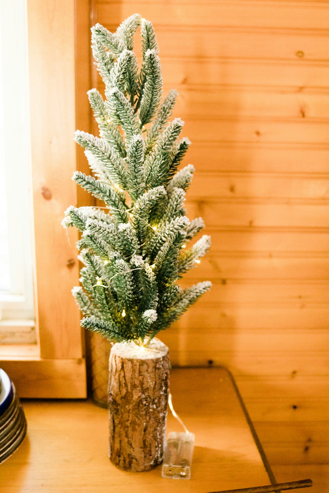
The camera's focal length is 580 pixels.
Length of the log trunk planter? 14.8 cm.
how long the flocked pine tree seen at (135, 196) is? Around 38.0 cm, longest side.
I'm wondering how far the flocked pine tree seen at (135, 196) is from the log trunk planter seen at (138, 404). It comes to 24.4 cm.
